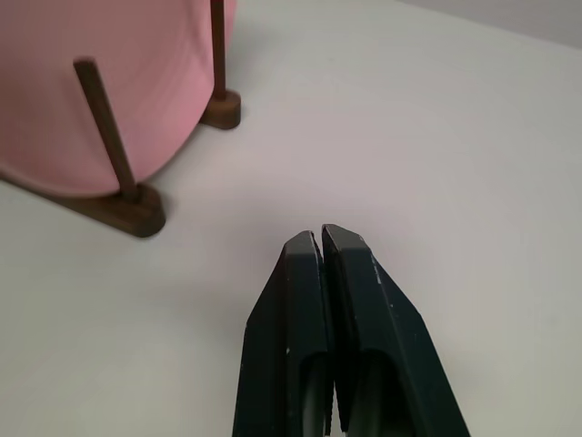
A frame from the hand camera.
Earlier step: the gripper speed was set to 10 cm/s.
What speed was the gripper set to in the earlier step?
10 cm/s
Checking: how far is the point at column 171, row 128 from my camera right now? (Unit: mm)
Looks like 230 mm.
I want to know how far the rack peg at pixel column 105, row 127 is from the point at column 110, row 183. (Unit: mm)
My estimate is 39 mm.
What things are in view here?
A pink plate, a dark brown wooden rack with pegs, a pale tabletop and the black gripper fingers are in view.
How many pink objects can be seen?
There is one pink object in view.
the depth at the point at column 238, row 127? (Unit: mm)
Estimated at 272 mm.
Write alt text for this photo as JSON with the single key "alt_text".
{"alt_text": "Black gripper fingers over a pale table, with a pink plate in a dark wooden rack at the upper left."}
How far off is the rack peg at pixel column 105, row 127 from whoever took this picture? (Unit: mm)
Close to 154 mm.
